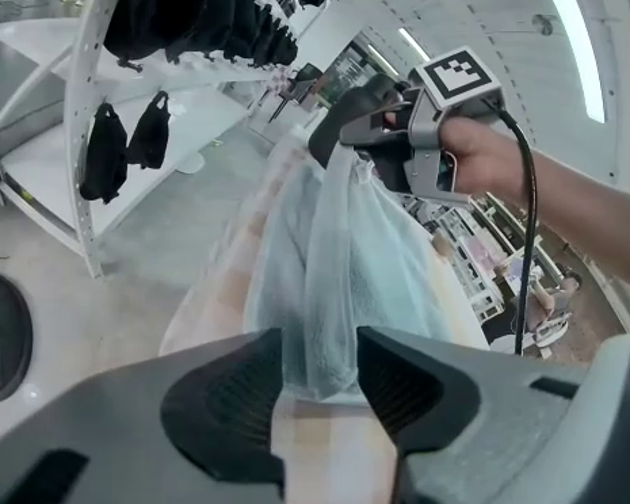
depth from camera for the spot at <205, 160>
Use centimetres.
126.7 cm
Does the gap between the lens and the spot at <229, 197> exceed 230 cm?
no
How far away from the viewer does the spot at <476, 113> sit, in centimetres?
15.0 cm
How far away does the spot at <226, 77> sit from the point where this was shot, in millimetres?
720 mm
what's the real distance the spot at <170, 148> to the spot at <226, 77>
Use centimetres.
50.1 cm
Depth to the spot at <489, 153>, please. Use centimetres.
14.4 cm
